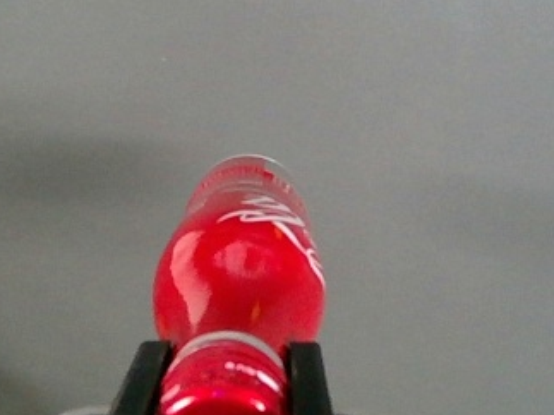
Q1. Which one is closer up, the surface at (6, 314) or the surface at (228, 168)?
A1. the surface at (228, 168)

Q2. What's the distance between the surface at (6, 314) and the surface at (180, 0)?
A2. roughly 32.9 centimeters

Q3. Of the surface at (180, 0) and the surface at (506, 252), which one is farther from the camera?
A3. the surface at (506, 252)

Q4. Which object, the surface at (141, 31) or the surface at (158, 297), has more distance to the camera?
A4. the surface at (141, 31)

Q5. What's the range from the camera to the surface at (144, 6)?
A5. roughly 51.9 centimeters

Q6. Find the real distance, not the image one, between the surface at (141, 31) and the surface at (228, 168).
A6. roughly 29.7 centimeters

